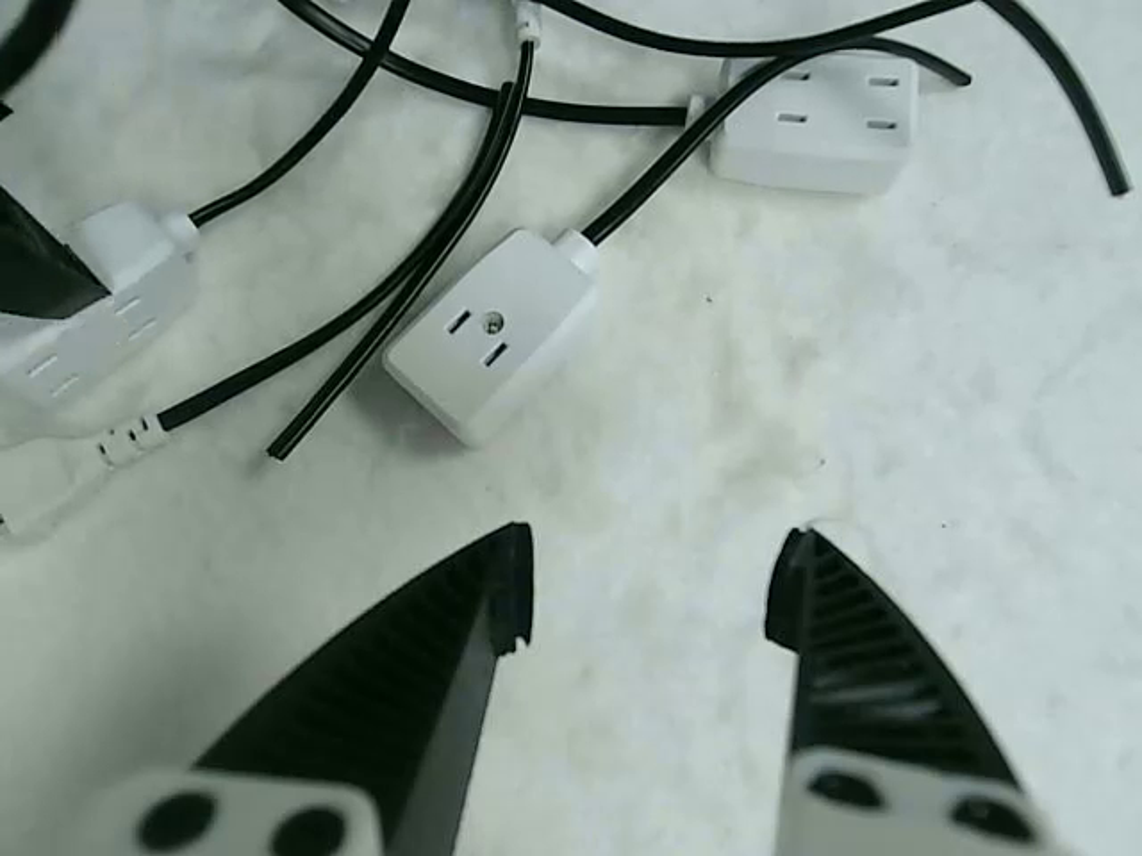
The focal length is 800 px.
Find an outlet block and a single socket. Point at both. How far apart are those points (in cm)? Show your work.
Outlet block: pixel (816, 120), depth ~ 19.8 cm
Single socket: pixel (491, 332), depth ~ 18.9 cm
Gap in the image plane ~ 9.5 cm
Depth gap = 19.8 - 18.9 = 0.9 cm
Total distance = sqrt(gap in the image plane**2 + depth gap**2) = sqrt(9.5**2 + 0.9**2) = 9.5 cm
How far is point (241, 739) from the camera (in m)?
0.083
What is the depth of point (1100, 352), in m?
0.209
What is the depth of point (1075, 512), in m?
0.201
